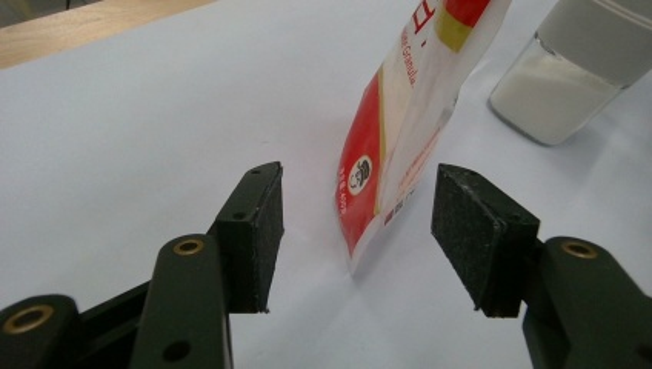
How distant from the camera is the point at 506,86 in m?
0.267

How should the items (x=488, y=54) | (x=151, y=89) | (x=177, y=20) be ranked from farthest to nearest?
(x=488, y=54) > (x=177, y=20) > (x=151, y=89)

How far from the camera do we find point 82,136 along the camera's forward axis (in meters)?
0.206

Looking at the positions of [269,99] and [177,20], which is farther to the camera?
[177,20]

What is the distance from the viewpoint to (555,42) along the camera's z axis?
22.3cm

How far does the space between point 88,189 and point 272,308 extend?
0.124 meters

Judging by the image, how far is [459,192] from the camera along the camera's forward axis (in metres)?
0.092

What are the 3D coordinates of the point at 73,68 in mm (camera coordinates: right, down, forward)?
(-180, -83, 237)

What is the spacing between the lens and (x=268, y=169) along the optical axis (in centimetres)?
10.6

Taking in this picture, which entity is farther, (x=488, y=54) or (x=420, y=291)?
(x=488, y=54)

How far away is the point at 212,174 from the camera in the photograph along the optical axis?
0.204 metres

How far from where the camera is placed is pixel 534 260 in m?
0.072

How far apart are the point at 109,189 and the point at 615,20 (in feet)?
1.021

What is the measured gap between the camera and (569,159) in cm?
26.7

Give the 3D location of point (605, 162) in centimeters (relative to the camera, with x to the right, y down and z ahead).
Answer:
(23.1, -1.8, 27.2)

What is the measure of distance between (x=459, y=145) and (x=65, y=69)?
29.2 centimetres

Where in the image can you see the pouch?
[399,131]

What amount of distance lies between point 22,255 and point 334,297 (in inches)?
6.08
